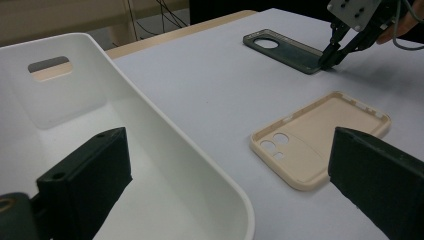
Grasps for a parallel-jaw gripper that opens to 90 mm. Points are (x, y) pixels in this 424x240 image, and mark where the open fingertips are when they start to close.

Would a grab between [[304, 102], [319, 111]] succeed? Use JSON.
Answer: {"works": true}

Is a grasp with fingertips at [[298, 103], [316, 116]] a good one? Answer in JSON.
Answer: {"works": true}

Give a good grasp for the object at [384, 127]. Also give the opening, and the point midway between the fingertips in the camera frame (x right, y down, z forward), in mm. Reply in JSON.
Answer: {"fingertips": [[289, 111], [302, 119]], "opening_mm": 20, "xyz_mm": [108, -6, 280]}

